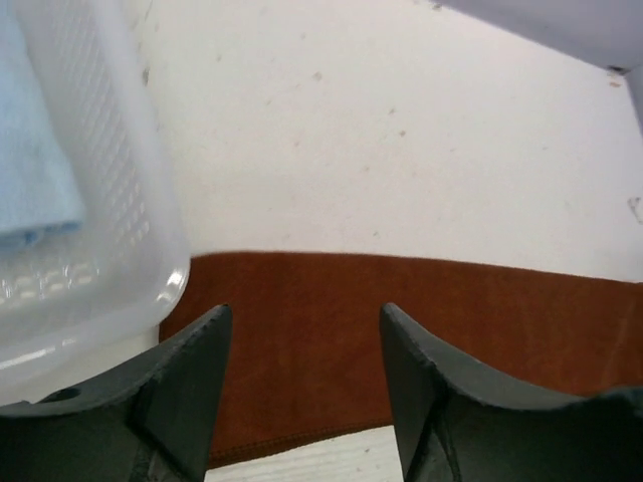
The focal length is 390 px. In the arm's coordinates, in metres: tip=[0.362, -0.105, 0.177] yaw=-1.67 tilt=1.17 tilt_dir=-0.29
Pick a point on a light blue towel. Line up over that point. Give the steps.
Light blue towel: at (41, 203)
Going straight down, the gripper lands at: (223, 333)
Gap right in the image ≈ -0.114 m
Gap up in the image ≈ 0.061 m
Image right, in the arm's axes = (cos(yaw), sin(yaw)) = (cos(-1.67), sin(-1.67)) = (-0.099, -0.995)
Image up, in the arm's axes = (-sin(yaw), cos(yaw)) = (0.995, -0.099)
Move = gap right × image right + gap up × image up = -0.114 × (-0.099, -0.995) + 0.061 × (0.995, -0.099) = (0.072, 0.107) m
New position = tip + move = (0.362, -0.105) + (0.072, 0.107) = (0.434, 0.002) m
Distance to move = √(0.072² + 0.107²) = 0.129 m
Lined up before the move (within 0.02 m)? 0.129 ≥ 0.02, so no
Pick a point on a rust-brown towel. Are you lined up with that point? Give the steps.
Rust-brown towel: at (304, 379)
Going straight down, the gripper lands at: (223, 333)
Gap right in the image ≈ 0.061 m
Gap up in the image ≈ -0.033 m
Image right, in the arm's axes = (cos(yaw), sin(yaw)) = (cos(-1.67), sin(-1.67)) = (-0.099, -0.995)
Image up, in the arm's axes = (-sin(yaw), cos(yaw)) = (0.995, -0.099)
Move = gap right × image right + gap up × image up = 0.061 × (-0.099, -0.995) + (-0.033) × (0.995, -0.099) = (-0.039, -0.057) m
New position = tip + move = (0.362, -0.105) + (-0.039, -0.057) = (0.323, -0.162) m
Distance to move = √((-0.039)² + (-0.057)²) = 0.069 m
Lined up (within 0.02 m)? 0.069 ≥ 0.02, so no
